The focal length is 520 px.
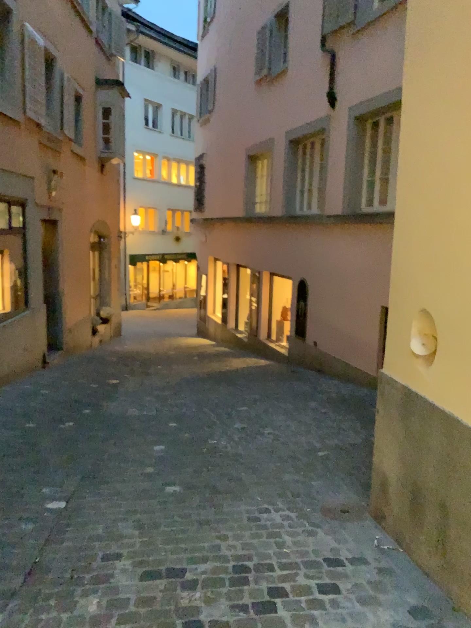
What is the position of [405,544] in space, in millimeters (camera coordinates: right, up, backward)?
(869, -1213, -2674)

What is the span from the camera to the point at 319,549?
2.69 metres

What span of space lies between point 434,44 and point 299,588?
2.54 metres

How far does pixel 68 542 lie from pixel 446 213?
2526 mm

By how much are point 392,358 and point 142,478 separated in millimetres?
1967

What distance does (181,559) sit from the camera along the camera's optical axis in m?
2.61

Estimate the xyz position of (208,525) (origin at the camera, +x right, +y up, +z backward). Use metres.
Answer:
(-0.15, -1.23, -2.97)

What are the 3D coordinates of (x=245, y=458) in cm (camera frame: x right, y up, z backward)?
(8, -118, -409)

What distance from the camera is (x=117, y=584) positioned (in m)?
2.41

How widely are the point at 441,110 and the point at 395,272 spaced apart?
830 mm

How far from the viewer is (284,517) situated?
10.0 feet

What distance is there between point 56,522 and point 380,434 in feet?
6.31

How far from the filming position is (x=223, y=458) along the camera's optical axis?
4.10 m

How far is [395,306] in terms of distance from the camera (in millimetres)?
2854

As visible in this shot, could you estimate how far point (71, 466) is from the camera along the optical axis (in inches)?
156

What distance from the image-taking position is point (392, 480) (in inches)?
111

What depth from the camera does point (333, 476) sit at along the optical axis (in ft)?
12.2
